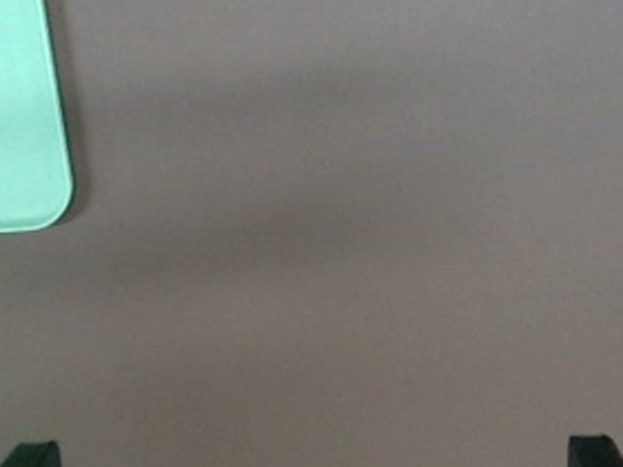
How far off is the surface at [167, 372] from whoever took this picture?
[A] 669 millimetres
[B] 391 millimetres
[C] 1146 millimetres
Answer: [A]
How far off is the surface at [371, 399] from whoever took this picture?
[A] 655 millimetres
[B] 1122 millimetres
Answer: [A]
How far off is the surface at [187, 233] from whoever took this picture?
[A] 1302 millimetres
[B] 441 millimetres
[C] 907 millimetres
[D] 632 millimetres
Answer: [D]
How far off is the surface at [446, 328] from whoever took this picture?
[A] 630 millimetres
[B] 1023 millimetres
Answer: [A]
